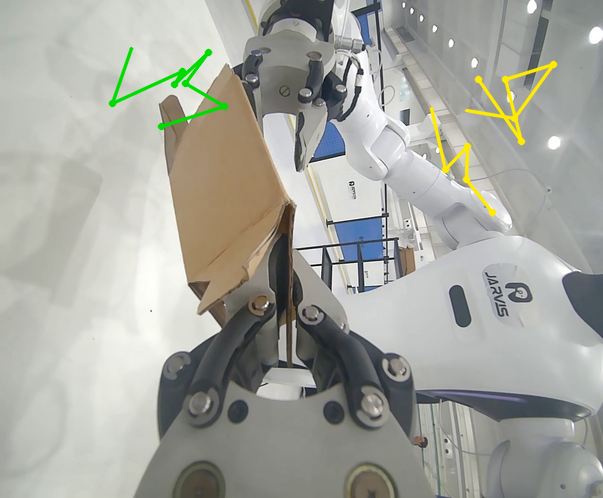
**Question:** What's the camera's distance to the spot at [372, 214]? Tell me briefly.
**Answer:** Relative to the camera, the spot at [372, 214] sits at a depth of 3.86 m.

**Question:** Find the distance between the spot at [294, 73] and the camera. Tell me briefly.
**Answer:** The camera sees the spot at [294, 73] at a depth of 0.16 m.

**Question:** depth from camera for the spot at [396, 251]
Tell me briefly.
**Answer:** The spot at [396, 251] lies at roughly 1.98 m from the camera.

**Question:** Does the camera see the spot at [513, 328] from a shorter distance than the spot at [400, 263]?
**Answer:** Yes.

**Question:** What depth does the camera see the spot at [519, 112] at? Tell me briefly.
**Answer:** The spot at [519, 112] appears at a camera distance of 3.19 m.

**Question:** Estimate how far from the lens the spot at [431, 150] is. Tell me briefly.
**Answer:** The camera is separated from the spot at [431, 150] by 4.99 m.

